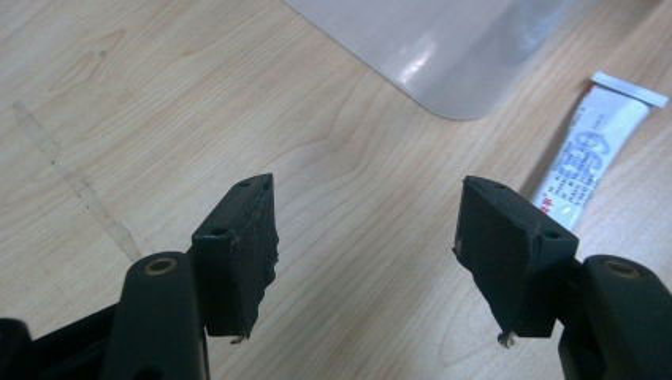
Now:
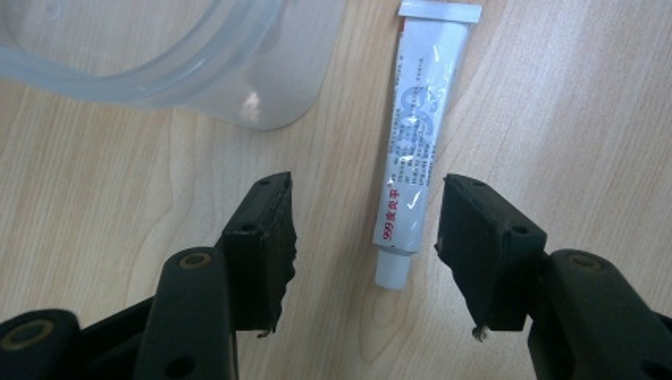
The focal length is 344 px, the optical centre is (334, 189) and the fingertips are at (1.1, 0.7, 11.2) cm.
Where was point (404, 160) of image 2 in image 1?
[566, 180]
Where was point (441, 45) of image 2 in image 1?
[624, 112]
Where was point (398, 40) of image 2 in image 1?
[582, 98]
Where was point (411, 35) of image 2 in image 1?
[596, 97]
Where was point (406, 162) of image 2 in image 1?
[567, 182]
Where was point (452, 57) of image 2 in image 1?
[631, 123]
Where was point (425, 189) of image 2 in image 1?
[579, 208]
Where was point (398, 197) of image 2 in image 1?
[551, 206]
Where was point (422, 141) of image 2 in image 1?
[587, 172]
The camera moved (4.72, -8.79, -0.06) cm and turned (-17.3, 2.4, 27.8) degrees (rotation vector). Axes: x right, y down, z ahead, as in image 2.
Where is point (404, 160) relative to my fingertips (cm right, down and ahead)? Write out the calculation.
Match in image 1: (566, 180)
Lens distortion: small
With the camera's turn undone = (566, 180) rotated by (17.3, -2.4, -27.8) degrees = (510, -38)
Disparity in y = -38 - 160 = -198 px
Pixels from centre = -38 - 189 = -227 px
Depth = (focal length * move down - pixels from centre * move ahead) / disparity = (344 * (-8.79) - (-227) * (-0.06)) / (-198) = (-3023.76 - 13.62) / (-198) = -3037.38 / (-198) = 15.3 cm
Right of the camera = (x - centre x) * depth / focal length = (404 - 334) * 15.3 / 344 = 3.1 cm
Down from the camera = (y - centre y) * depth / focal length = (160 - 189) * 15.3 / 344 = -1.3 cm
Offset = (right, down, depth) - fingertips = (3.1, -1.3, 15.3) - (1.1, 0.7, 11.2) = (2.0, -2.0, 4.1) cm
Between the fingers? no
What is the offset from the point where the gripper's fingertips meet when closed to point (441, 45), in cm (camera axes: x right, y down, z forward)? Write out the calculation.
Match in image 1: (624, 112)
Lens distortion: small
With the camera's turn undone = (624, 112) rotated by (17.3, -2.4, -27.8) degrees = (547, -153)
Disparity in y = -153 - 45 = -198 px
Pixels from centre = -153 - 189 = -342 px
Depth = (focal length * move down - pixels from centre * move ahead) / disparity = (344 * (-8.79) - (-342) * (-0.06)) / (-198) = (-3023.76 - 20.52) / (-198) = -3044.28 / (-198) = 15.4 cm
Right of the camera = (x - centre x) * depth / focal length = (441 - 334) * 15.4 / 344 = 4.8 cm
Down from the camera = (y - centre y) * depth / focal length = (45 - 189) * 15.4 / 344 = -6.4 cm
Offset = (right, down, depth) - fingertips = (4.8, -6.4, 15.4) - (1.1, 0.7, 11.2) = (3.7, -7.1, 4.2) cm
Between the fingers? no
